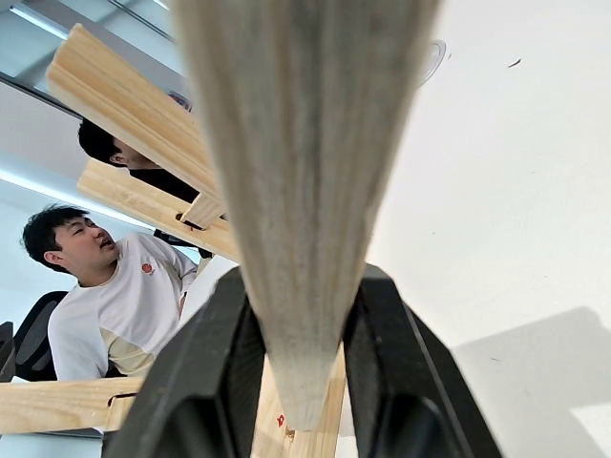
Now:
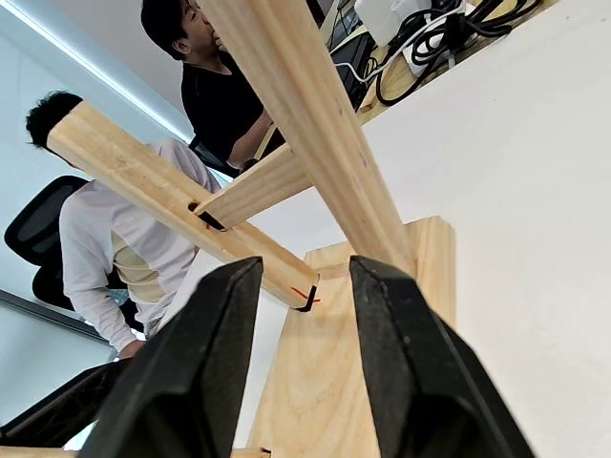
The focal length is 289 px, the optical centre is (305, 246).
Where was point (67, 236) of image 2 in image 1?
[58, 347]
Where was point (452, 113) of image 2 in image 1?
hidden
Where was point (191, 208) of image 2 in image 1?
moved
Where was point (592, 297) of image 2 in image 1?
[372, 258]
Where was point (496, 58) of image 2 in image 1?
hidden
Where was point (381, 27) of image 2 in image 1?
hidden
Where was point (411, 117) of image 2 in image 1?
hidden
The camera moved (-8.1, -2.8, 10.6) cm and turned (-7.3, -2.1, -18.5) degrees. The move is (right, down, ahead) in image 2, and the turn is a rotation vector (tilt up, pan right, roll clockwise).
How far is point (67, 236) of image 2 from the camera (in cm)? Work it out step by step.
Same point in image 1: (58, 347)
Lens distortion: small
Corrected for the turn = (58, 347) rotated by (7.3, 2.1, 18.5) degrees = (67, 229)
Parallax in y = 229 - 236 = -7 px, too small to triangulate
Depth by eye ≈ 88.6 cm
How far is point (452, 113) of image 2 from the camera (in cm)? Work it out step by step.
Same point in image 1: hidden, so can't triangulate
Depth by eye ≈ 31.9 cm
